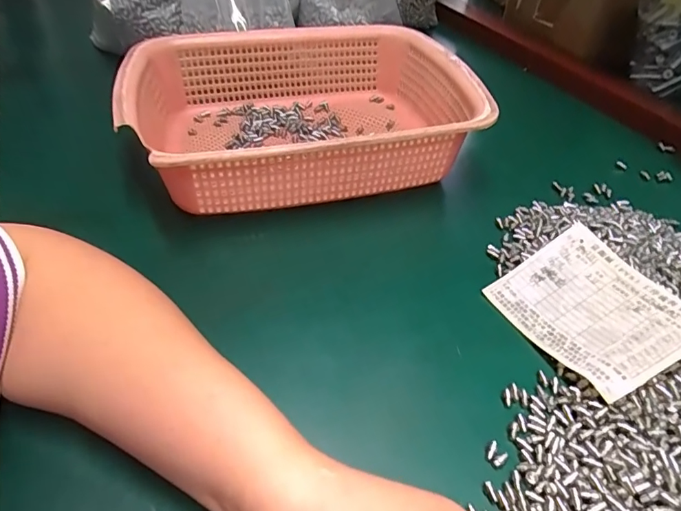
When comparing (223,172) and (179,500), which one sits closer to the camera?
(179,500)

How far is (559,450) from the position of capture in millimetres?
255

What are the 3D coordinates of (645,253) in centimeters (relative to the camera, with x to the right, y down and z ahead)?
(22.0, -0.2, 34.0)

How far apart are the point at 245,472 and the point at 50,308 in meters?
0.130

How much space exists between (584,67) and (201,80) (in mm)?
470

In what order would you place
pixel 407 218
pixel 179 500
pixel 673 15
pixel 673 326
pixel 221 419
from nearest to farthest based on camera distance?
pixel 221 419 → pixel 179 500 → pixel 673 326 → pixel 407 218 → pixel 673 15

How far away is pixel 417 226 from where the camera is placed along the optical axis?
0.390m

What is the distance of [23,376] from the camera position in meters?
0.234

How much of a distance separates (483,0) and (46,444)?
2.832 feet

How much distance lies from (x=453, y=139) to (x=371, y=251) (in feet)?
0.365

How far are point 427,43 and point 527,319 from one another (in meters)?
0.287

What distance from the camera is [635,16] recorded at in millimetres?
534

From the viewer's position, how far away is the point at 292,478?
18.7cm

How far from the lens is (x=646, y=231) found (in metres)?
0.369

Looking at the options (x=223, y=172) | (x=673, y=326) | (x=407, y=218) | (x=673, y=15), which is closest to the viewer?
(x=673, y=326)

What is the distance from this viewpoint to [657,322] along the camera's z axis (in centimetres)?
28.9

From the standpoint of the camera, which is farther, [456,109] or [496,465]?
[456,109]

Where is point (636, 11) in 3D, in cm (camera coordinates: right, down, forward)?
(33.3, -27.5, 53.0)

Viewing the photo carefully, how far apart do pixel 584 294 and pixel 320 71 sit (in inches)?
13.54

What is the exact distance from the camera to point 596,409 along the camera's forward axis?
26.7cm

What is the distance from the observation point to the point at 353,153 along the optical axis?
13.97 inches

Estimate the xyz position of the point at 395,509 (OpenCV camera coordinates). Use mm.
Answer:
(21, 97, 180)

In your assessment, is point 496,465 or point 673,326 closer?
point 496,465
